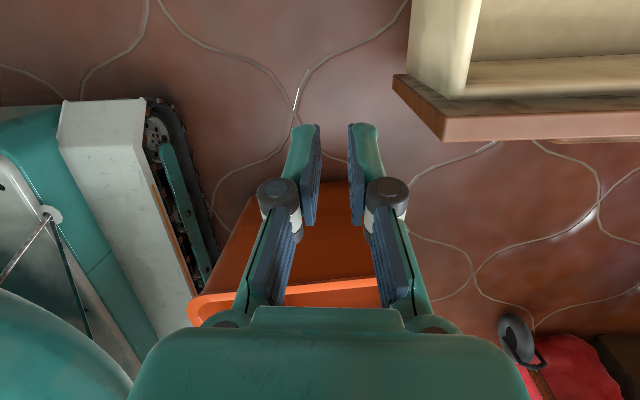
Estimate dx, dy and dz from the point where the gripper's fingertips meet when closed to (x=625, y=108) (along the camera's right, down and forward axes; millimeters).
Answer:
(189, -41, 50)

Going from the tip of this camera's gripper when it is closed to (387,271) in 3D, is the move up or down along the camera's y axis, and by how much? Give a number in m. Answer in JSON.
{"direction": "down", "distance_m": 0.038}

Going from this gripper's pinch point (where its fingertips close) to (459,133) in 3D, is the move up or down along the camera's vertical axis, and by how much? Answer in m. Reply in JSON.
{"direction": "up", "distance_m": 0.027}

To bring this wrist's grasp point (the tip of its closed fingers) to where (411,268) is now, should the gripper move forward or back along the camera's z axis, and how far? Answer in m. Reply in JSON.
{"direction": "back", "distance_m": 0.056}

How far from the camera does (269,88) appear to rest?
46.3 cm

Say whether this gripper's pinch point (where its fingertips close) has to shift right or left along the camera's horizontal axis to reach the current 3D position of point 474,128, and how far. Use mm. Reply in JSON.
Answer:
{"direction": "right", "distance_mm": 96}

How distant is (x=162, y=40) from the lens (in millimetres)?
435

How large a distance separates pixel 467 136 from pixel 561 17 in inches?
9.71

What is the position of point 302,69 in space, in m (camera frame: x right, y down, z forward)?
(-0.027, -0.201, 0.446)

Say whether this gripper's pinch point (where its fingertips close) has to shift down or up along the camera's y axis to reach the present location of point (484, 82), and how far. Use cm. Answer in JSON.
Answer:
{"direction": "up", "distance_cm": 7.2}

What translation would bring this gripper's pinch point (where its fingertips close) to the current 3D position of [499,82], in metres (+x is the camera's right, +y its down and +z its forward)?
(0.129, -0.071, 0.083)

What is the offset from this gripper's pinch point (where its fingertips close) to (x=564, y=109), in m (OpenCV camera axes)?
(0.154, -0.042, 0.055)

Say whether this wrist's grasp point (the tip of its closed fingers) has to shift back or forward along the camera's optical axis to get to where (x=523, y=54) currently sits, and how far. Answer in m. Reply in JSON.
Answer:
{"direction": "forward", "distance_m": 0.193}

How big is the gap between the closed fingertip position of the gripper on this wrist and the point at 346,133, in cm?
37.4

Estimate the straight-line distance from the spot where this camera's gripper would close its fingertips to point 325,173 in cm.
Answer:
40.1

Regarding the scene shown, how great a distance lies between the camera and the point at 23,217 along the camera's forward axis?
1.121 ft

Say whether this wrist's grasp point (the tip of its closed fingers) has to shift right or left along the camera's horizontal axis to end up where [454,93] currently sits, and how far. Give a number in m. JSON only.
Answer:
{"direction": "right", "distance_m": 0.092}

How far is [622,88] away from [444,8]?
13.8cm

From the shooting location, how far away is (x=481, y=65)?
303 mm

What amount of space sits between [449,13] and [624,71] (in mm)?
154
